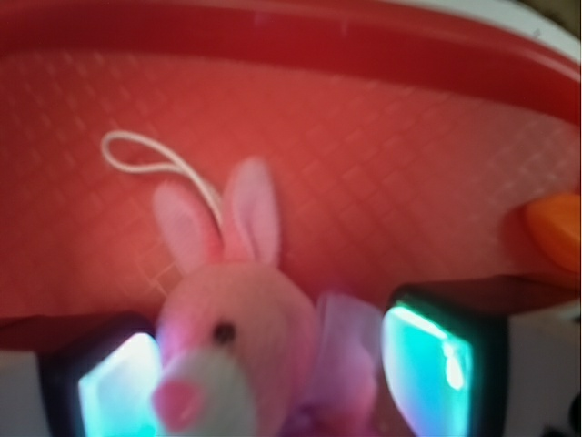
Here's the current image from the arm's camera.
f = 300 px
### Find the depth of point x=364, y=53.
I'd estimate 8.1 cm.

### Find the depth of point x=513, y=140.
I'd estimate 8.7 cm.

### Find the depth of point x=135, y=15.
I'd estimate 7.4 cm.

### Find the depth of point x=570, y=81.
I'd estimate 7.9 cm.

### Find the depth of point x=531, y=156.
I'd estimate 8.6 cm.

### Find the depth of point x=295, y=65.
I'd estimate 8.5 cm.

